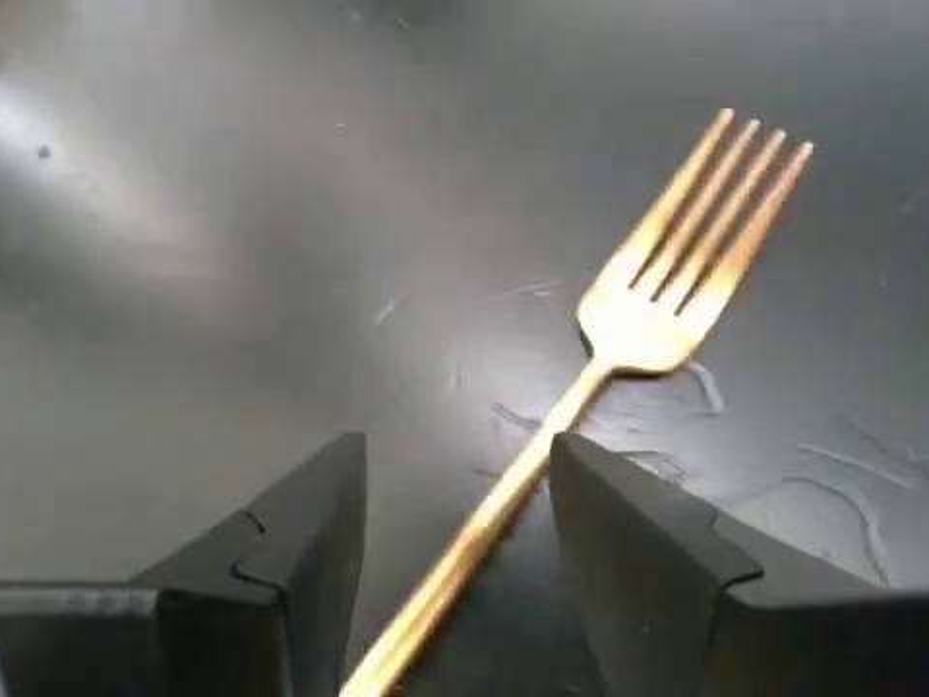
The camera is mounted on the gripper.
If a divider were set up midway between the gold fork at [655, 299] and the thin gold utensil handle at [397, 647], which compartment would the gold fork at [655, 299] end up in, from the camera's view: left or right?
right
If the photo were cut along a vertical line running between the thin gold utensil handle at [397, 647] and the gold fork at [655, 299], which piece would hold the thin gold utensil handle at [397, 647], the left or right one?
left
